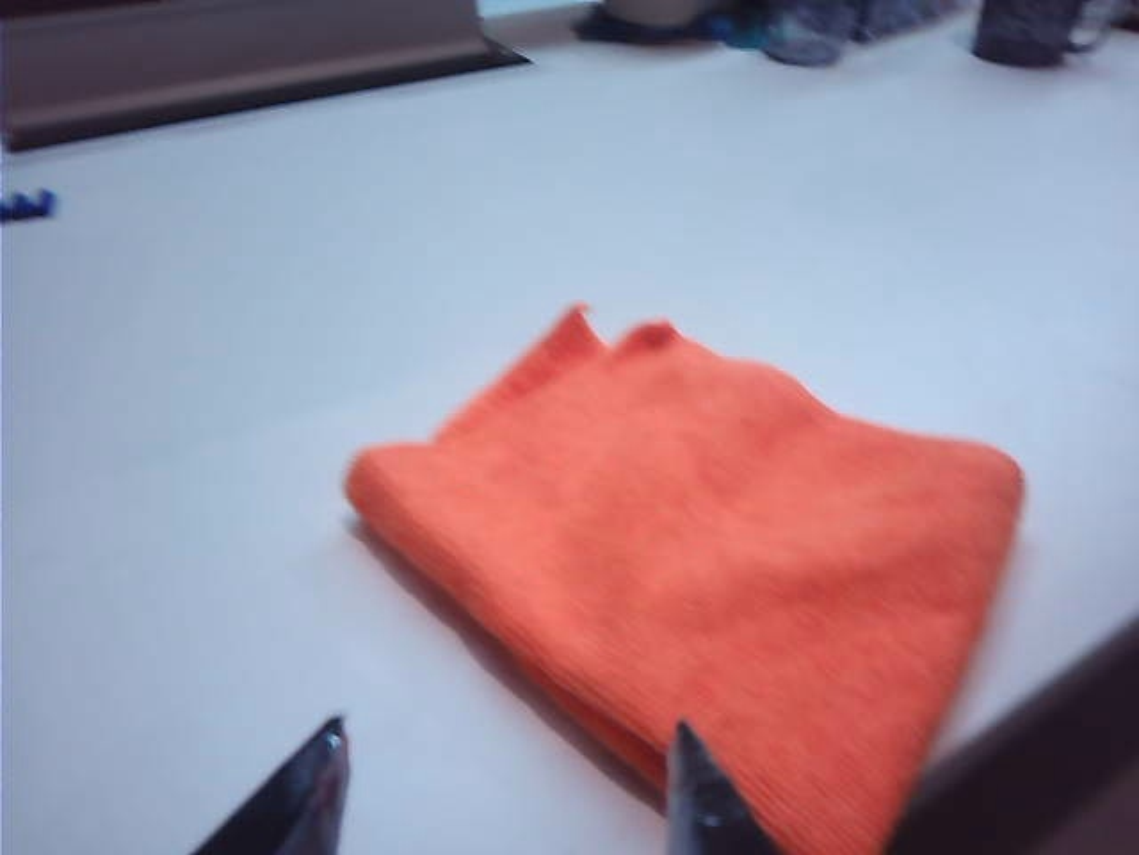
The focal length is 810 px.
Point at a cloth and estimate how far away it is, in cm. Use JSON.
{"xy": [712, 554], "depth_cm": 23.6}
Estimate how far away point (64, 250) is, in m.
0.408
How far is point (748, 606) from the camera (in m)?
0.222
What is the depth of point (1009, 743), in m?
0.221
